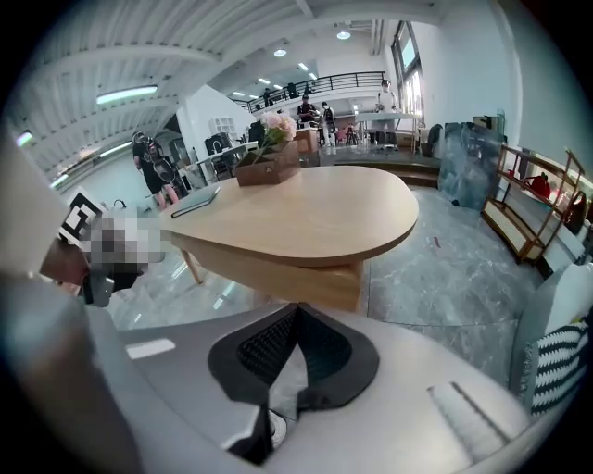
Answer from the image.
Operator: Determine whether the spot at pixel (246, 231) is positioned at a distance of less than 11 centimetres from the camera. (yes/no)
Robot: no
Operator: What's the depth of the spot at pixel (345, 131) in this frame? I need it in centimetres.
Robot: approx. 389.7 centimetres
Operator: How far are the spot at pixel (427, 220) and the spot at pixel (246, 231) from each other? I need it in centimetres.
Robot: approx. 120.6 centimetres
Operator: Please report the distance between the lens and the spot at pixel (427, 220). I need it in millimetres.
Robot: approx. 812 millimetres
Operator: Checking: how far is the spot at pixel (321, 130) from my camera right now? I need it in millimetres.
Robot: approx. 3786 millimetres
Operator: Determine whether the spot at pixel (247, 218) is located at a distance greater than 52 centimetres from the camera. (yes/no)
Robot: no
